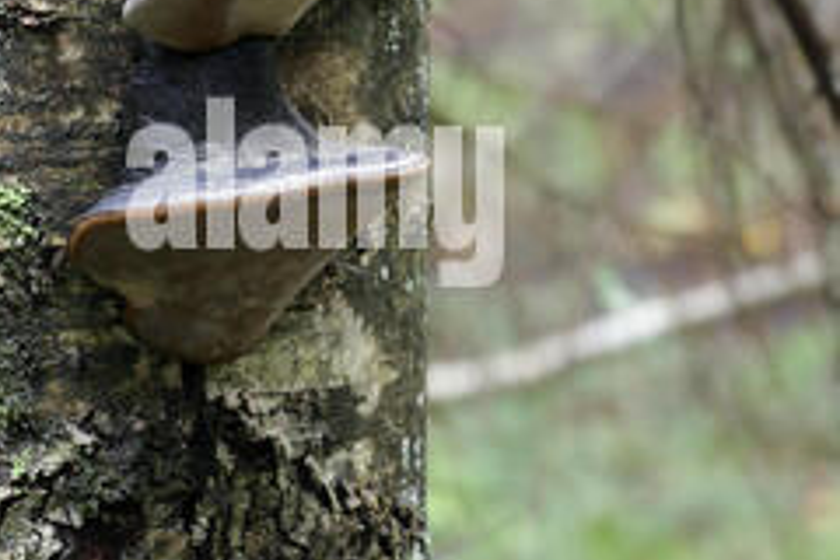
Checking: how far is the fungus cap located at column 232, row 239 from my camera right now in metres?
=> About 1.19 m.
